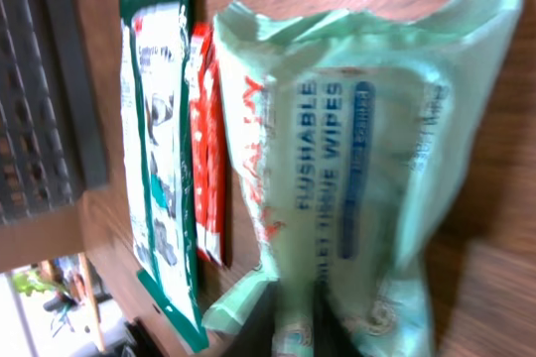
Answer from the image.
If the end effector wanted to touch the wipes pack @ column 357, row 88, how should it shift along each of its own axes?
0.6 in to the right, 2.3 in up, 0.3 in forward

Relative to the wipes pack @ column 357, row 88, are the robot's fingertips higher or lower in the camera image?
lower

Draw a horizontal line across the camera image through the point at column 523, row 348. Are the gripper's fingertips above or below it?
above

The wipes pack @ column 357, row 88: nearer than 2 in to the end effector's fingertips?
no

